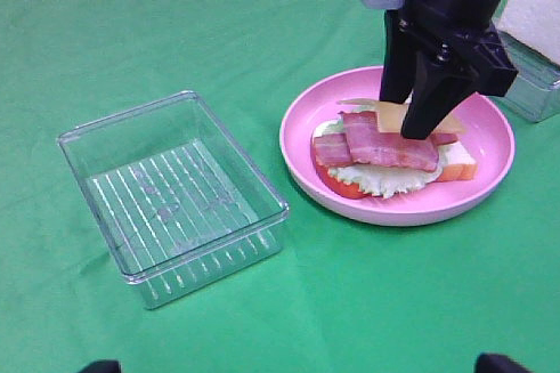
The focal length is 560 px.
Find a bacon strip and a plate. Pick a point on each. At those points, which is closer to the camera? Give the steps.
Bacon strip: pixel (372, 147), depth ≈ 47.2 cm
Plate: pixel (488, 139), depth ≈ 52.7 cm
Depths: 47.2 < 52.7
Answer: bacon strip
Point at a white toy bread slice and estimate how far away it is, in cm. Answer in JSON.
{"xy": [554, 27], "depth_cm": 60.5}
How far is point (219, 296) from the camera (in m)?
0.438
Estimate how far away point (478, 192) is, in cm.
47.3
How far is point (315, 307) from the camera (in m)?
0.428
